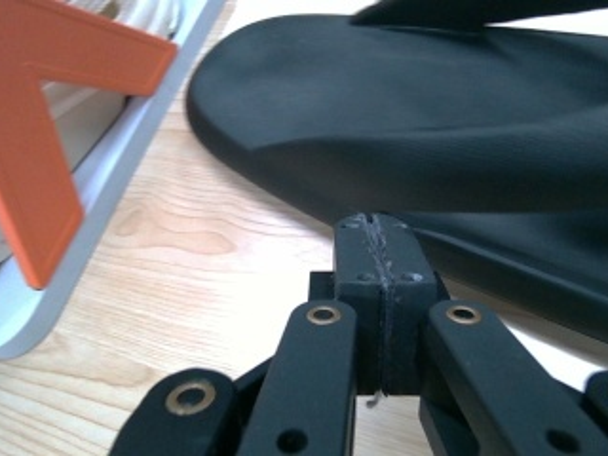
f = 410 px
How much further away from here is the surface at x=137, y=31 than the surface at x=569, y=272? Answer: 0.099 metres.
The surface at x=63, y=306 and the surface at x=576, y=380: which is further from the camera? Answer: The surface at x=63, y=306.
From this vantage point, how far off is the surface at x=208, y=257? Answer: 0.182 metres.
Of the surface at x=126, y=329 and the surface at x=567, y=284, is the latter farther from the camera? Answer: Nope.
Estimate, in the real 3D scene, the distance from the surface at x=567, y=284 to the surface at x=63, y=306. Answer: 0.198 metres.
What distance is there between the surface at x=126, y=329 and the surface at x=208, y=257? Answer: 0.045 metres.
